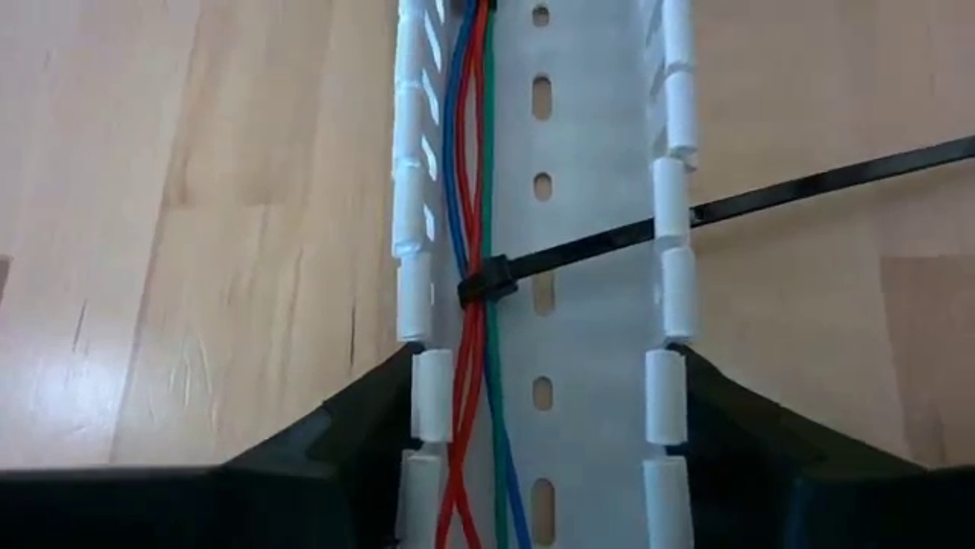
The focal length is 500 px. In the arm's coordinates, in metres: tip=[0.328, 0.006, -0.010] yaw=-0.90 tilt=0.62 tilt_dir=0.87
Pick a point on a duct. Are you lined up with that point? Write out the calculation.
Duct: at (587, 290)
Going straight down, the gripper lands at: (537, 365)
Offset right in the image: about 0.012 m
Offset up in the image: about 0.017 m
Image right, in the arm's axes = (cos(yaw), sin(yaw)) = (cos(-0.90), sin(-0.90)) = (0.622, -0.783)
Image up, in the arm's axes = (-sin(yaw), cos(yaw)) = (0.783, 0.622)
Move = offset right * image right + offset up * image up = 0.012 * (0.622, -0.783) + 0.017 * (0.783, 0.622) = (0.021, 0.001) m
Target = tip + move = (0.328, 0.006) + (0.021, 0.001) = (0.349, 0.007) m
Distance to move = sqrt(0.021^2 + 0.001^2) = 0.021 m
Lined up (within 0.02 m)? 0.021 >= 0.02, so no
